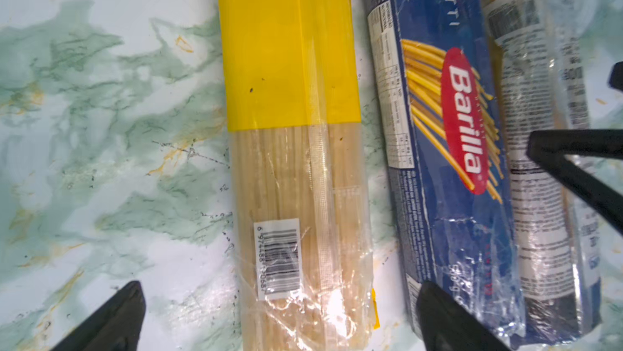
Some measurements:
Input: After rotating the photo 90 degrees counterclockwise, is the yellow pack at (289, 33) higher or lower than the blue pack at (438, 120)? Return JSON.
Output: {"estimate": "lower"}
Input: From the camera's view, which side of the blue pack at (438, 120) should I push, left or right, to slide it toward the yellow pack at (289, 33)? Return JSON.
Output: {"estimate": "right"}
